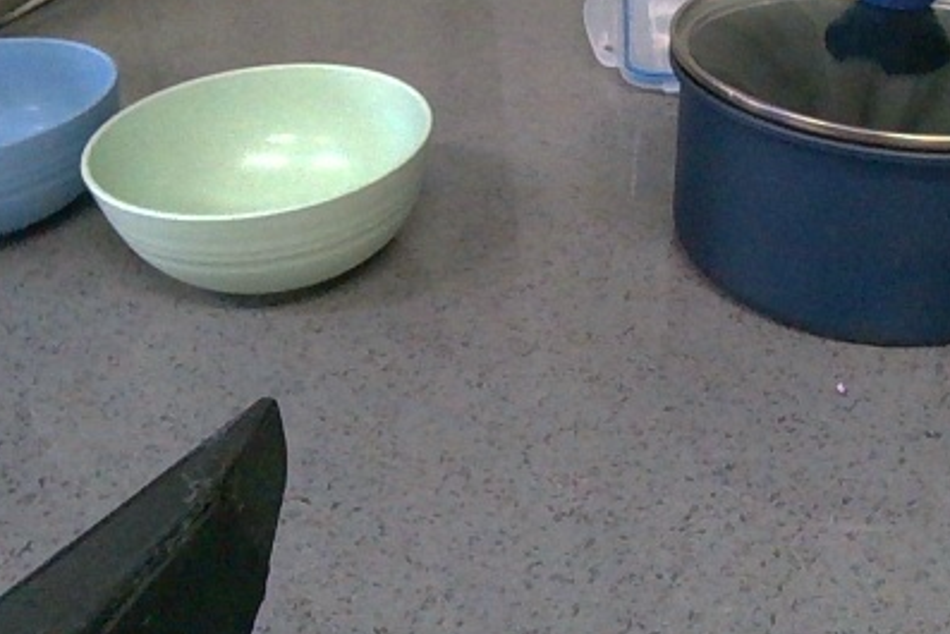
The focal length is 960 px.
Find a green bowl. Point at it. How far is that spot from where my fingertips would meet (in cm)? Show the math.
Where the fingertips would meet: pixel (654, 426), depth: about 10.0 cm
Green bowl: pixel (262, 178), depth: about 44.1 cm
Forward = object depth - fingertip depth = 44.1 - 10.0 = 34.1 cm
Right of the fingertips: about -15.5 cm
Down from the fingertips: about -3.8 cm
Straight-line distance = sqrt(forward^2 + right^2 + down^2) = sqrt(34.1^2 + (-15.5)^2 + (-3.8)^2) = 37.6 cm
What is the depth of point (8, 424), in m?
0.324
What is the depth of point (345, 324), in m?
0.372
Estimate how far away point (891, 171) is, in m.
0.315
